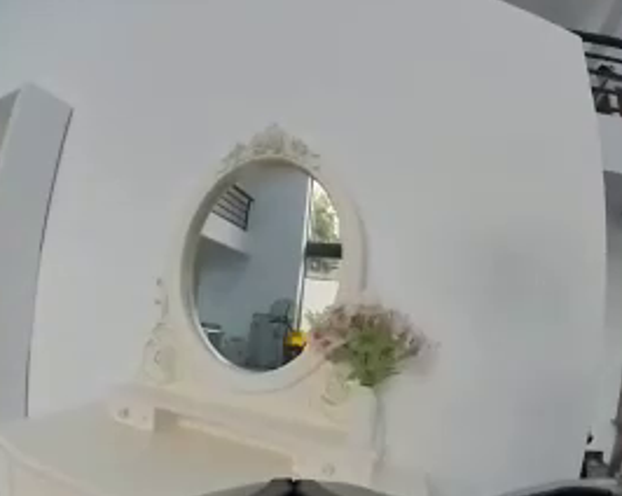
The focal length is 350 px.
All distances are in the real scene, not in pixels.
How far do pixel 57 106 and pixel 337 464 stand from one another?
1.58 meters

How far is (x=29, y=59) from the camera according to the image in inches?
57.85

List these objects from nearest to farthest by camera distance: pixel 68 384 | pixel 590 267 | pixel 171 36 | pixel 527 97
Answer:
pixel 590 267 → pixel 527 97 → pixel 68 384 → pixel 171 36

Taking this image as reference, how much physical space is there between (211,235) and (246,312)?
24.9 centimetres

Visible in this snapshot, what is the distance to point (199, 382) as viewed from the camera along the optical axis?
0.87 m

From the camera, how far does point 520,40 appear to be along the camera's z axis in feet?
3.02

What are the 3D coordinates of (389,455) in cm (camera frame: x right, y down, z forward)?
(20.0, 50.1, 76.3)

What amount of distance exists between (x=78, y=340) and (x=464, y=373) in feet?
3.93

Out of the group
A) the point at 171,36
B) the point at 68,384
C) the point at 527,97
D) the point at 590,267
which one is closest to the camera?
the point at 590,267

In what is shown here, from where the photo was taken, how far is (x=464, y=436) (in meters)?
0.74

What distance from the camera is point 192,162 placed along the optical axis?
3.453ft

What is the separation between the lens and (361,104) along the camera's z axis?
96.8 cm

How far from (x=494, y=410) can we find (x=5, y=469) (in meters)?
1.15

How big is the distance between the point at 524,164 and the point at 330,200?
50.6 cm

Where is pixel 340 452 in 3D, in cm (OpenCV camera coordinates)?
(6.4, 41.4, 64.0)

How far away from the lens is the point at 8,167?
1.03 m

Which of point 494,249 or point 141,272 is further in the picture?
point 141,272

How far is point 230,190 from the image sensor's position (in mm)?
1006

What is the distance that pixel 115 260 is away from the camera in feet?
3.46

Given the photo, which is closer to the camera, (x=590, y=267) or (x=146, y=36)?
(x=590, y=267)

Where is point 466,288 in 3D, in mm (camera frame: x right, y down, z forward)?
(374, 90, 813)

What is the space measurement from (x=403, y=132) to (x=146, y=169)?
31.09 inches
